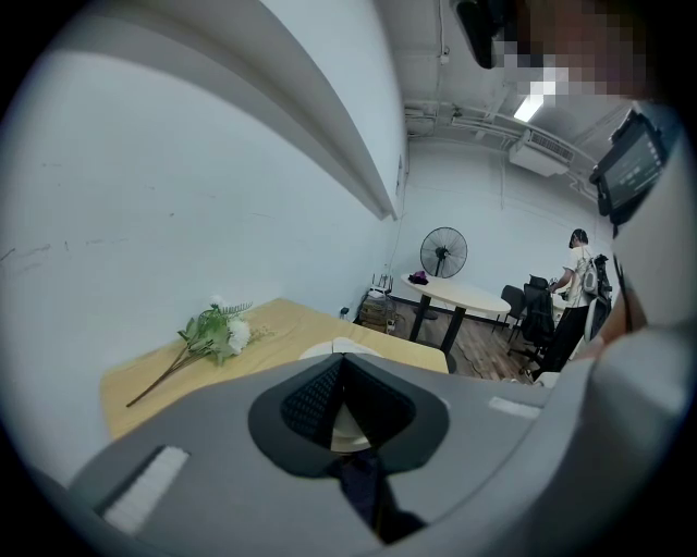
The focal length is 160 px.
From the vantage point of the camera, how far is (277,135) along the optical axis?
0.40 meters

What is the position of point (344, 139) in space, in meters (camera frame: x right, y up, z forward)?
(-0.009, 0.638, 0.636)

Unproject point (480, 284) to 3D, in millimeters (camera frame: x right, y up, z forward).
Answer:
(2254, -145, 2307)

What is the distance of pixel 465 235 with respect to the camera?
7.608 feet

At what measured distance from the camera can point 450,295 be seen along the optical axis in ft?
3.30

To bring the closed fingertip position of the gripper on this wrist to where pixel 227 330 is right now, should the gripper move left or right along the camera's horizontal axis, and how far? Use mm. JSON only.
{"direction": "left", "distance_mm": 266}

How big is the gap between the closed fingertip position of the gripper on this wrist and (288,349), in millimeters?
320

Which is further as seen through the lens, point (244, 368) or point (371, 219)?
point (371, 219)

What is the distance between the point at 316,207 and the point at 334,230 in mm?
239

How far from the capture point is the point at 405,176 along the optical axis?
2.50 metres

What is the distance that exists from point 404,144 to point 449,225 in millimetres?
1463

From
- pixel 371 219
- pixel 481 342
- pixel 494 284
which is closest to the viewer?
pixel 371 219

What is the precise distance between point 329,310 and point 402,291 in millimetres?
1934

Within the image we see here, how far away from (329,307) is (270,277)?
619 millimetres

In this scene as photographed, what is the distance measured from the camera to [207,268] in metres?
0.34

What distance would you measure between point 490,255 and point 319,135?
300.9 cm

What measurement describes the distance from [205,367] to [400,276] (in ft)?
9.06

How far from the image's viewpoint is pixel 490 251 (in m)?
2.20

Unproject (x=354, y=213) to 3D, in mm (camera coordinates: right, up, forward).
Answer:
(57, 461, 1167)

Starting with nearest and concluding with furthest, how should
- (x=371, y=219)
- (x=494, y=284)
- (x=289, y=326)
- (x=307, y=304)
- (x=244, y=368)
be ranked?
(x=244, y=368) < (x=289, y=326) < (x=307, y=304) < (x=371, y=219) < (x=494, y=284)

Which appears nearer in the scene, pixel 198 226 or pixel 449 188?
pixel 198 226

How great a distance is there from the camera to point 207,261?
33.3cm

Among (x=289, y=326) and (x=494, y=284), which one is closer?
(x=289, y=326)

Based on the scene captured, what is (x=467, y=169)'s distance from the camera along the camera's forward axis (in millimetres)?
2153

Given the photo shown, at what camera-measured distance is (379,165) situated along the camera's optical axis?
952 millimetres

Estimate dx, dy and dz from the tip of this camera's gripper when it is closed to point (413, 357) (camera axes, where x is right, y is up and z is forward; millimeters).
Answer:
(172, -168, 289)

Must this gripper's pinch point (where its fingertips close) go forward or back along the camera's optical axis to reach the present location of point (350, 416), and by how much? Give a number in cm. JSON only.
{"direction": "back", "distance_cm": 2.2}
